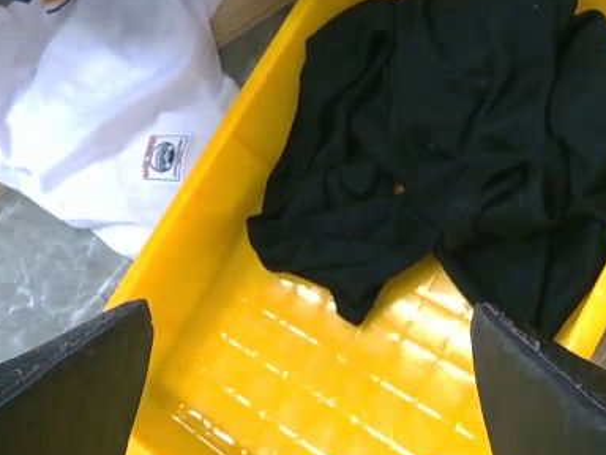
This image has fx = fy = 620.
Input: Which is farther from the spot the photo was taken from, the spot at pixel <59, 78> or the black garment at <474, 150>?
Output: spot at pixel <59, 78>
Input: Would the spot at pixel <317, 454> be farther from the viewpoint than the spot at pixel <74, 413>? Answer yes or no.
Output: yes
Input: The spot at pixel <365, 282> is how far from the camera, in millimetres? Leave out the unit.
Output: 356
Input: So how far away from us is the spot at pixel <51, 451> in this picture, in millimetres? Leave out the unit.
Output: 98
Input: What's the depth of the spot at pixel <78, 379> in this frame, in millimetres? Leave out the unit.
Output: 108
Input: Estimate the distance between the camera and the spot at pixel <415, 253>. Use millimetres. Leave out the unit.
Output: 349
Input: Report the point-to-point distance between the spot at pixel <78, 379> and the black garment at <474, 150>. Use millimetres. Leave out the unit.
Output: 273
